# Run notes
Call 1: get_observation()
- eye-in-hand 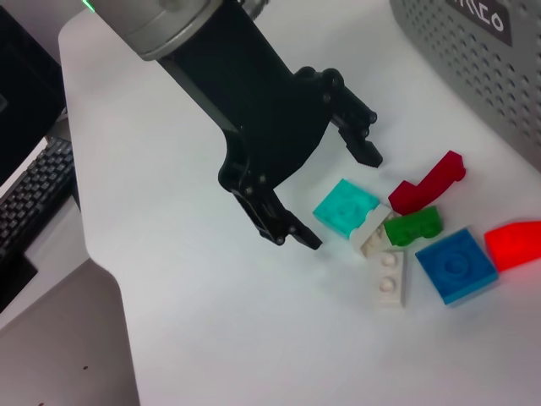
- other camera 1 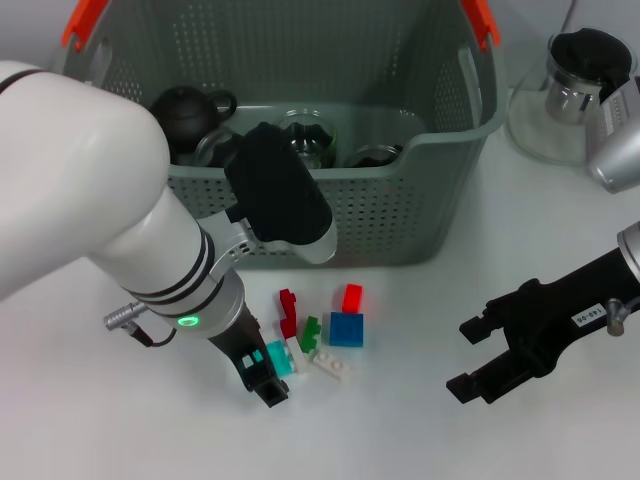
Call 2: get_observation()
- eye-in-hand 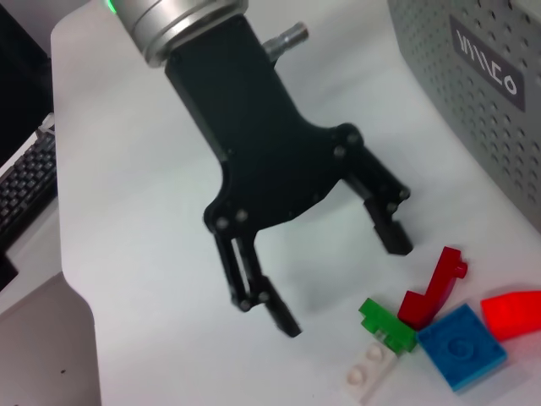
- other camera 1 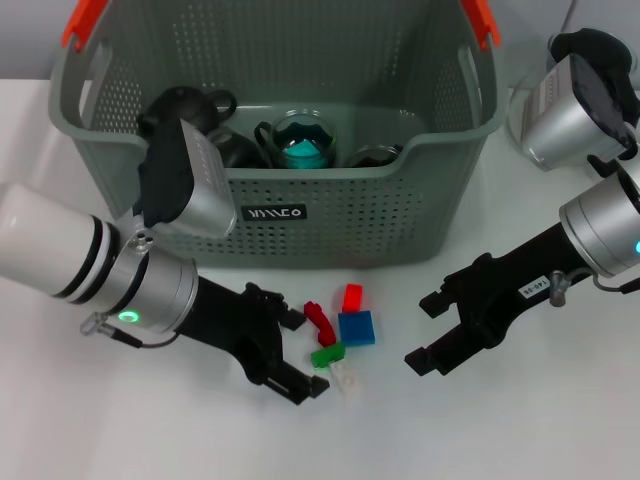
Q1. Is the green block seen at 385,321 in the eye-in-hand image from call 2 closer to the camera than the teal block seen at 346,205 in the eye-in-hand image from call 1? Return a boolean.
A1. True

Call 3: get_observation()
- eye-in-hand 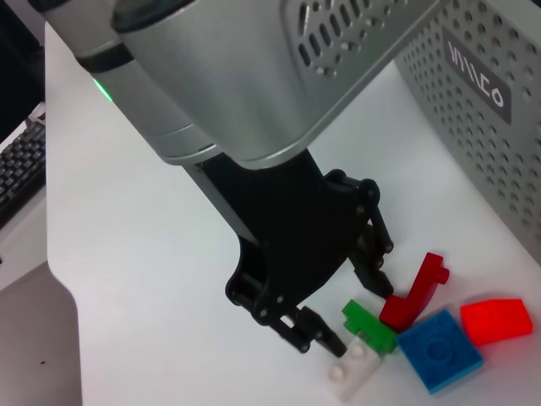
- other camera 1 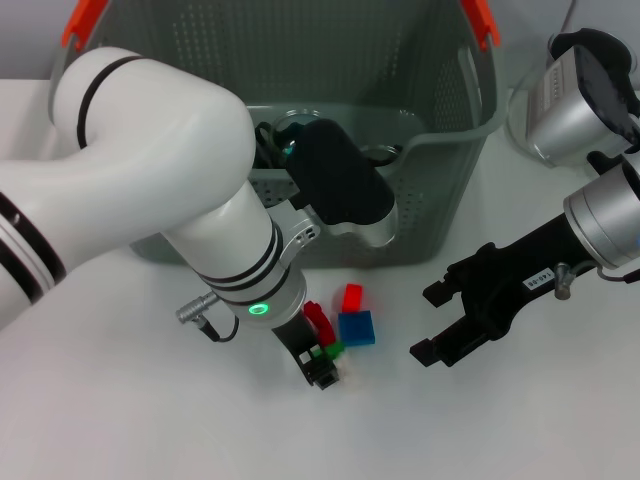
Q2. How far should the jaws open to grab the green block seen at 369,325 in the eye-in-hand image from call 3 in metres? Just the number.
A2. 0.014

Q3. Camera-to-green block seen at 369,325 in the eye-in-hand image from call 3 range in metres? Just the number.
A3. 0.280

